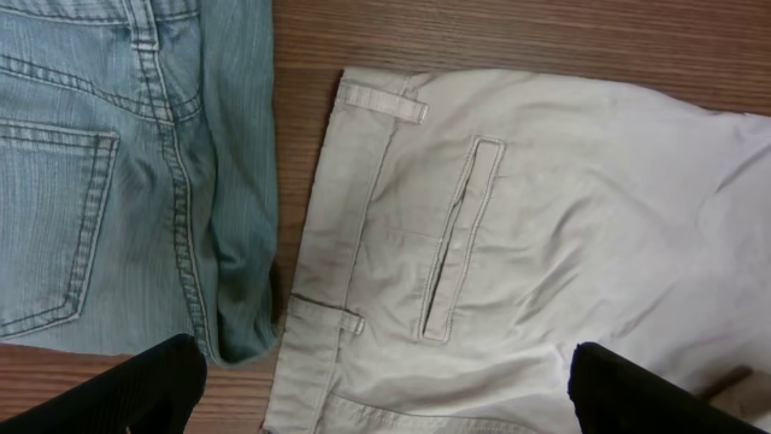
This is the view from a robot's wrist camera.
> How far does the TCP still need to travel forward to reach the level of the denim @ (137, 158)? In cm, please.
14.0
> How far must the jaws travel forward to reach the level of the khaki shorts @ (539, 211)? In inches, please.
7.1
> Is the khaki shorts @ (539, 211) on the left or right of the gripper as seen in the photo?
right
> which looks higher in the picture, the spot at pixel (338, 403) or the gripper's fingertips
the gripper's fingertips
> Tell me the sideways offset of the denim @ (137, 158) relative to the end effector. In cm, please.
left 14.0
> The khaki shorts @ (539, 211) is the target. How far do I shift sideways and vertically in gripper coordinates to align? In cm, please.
right 10.7 and down 4.5
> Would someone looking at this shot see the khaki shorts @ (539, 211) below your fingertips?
no
